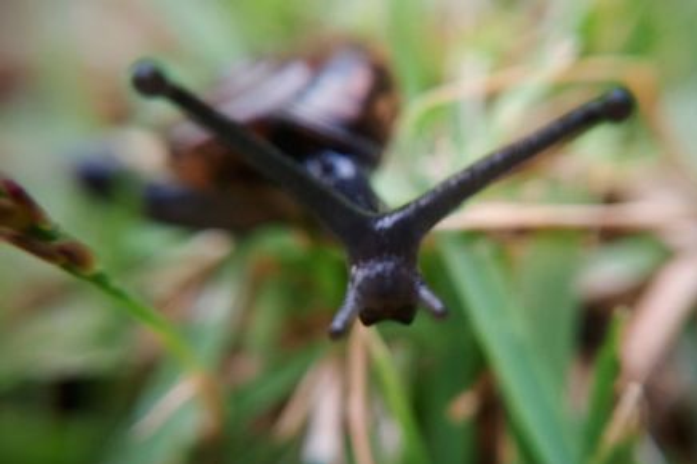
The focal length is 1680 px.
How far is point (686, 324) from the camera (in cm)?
7.3
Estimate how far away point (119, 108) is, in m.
0.10
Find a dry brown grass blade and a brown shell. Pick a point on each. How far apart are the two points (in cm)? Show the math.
Dry brown grass blade: at (565, 215), depth ≈ 7.0 cm
Brown shell: at (294, 112), depth ≈ 7.1 cm
Offset in the image plane ≈ 1.2 cm
Depth offset = 7.1 − 7.0 = 0.1 cm
Straight-line distance = √(offset in the image plane² + depth offset²) = √(1.2² + 0.1²) = 1.2 cm
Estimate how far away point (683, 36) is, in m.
0.08
